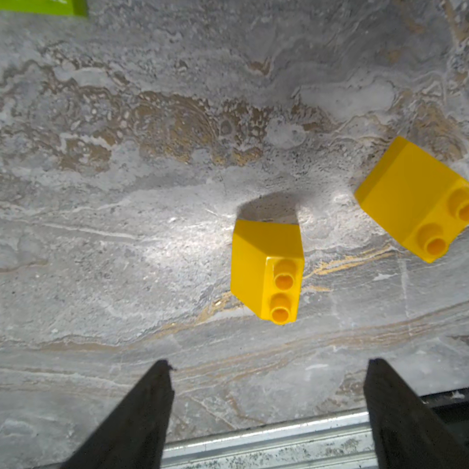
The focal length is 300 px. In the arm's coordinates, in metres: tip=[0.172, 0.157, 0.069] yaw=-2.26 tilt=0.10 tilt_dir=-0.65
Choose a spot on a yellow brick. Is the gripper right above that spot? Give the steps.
Yellow brick: at (264, 266)
Spot straight below the gripper: (274, 304)
Offset right in the picture ≈ -0.004 m
Offset up in the picture ≈ 0.016 m
Picture right, in the arm's axes = (cos(yaw), sin(yaw)) = (cos(-2.26), sin(-2.26)) = (-0.636, -0.772)
Picture up, in the arm's axes = (-sin(yaw), cos(yaw)) = (0.772, -0.636)
Move = offset right × picture right + offset up × picture up = -0.004 × (-0.636, -0.772) + 0.016 × (0.772, -0.636) = (0.015, -0.007) m
Goal = tip + move = (0.172, 0.157) + (0.015, -0.007) = (0.187, 0.150) m
Distance to move = √(0.015² + (-0.007)²) = 0.017 m
Lined up (within 0.02 m)? 0.017 < 0.02, so yes
